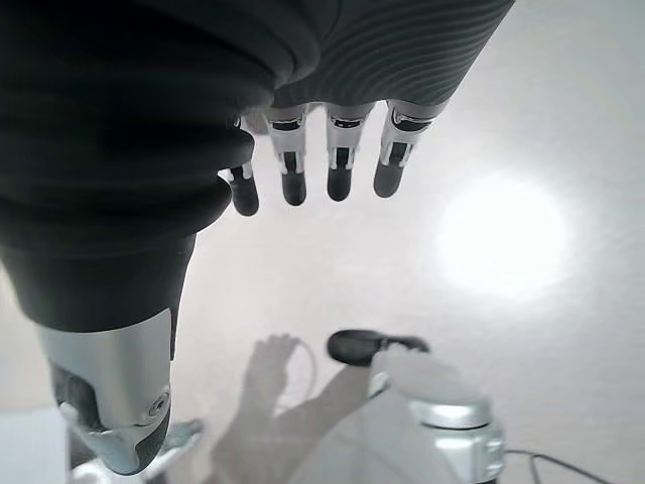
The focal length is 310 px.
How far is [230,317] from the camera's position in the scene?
0.682 meters

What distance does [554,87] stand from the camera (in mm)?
521

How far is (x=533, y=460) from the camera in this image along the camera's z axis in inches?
19.61

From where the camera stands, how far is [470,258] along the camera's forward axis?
1.790ft

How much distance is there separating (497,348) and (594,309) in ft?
0.507

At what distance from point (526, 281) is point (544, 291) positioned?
29mm

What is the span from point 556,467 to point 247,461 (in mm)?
549

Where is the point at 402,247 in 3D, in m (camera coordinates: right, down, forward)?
(0.159, 0.003, 0.586)

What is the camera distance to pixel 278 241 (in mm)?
664

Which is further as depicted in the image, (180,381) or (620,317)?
(180,381)

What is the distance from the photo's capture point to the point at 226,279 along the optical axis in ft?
2.277

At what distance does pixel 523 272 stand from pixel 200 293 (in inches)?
25.31

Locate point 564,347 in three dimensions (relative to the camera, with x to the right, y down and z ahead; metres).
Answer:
(0.391, 0.160, 0.494)

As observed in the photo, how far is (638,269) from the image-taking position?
1.531ft

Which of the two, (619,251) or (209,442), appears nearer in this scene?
(619,251)

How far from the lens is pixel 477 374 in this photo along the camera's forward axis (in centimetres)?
53.1

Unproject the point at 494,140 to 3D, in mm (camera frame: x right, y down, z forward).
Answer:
(310, -186, 547)

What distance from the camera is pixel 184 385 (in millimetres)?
695

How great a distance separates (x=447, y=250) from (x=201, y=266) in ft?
1.732

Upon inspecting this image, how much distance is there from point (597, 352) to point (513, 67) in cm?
49.2
